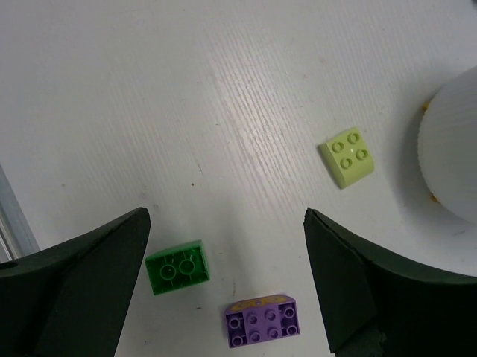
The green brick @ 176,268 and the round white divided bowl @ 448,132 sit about 9.5in from each other.
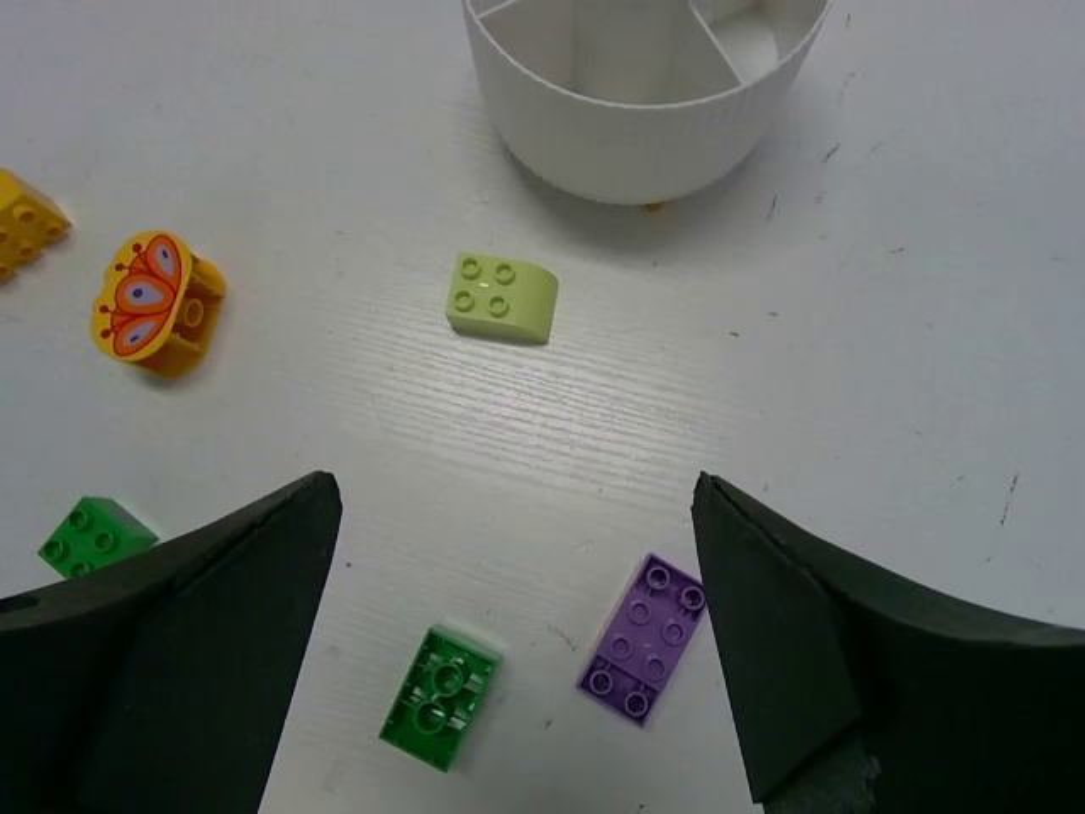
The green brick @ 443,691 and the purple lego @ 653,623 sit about 3.6in from each other.
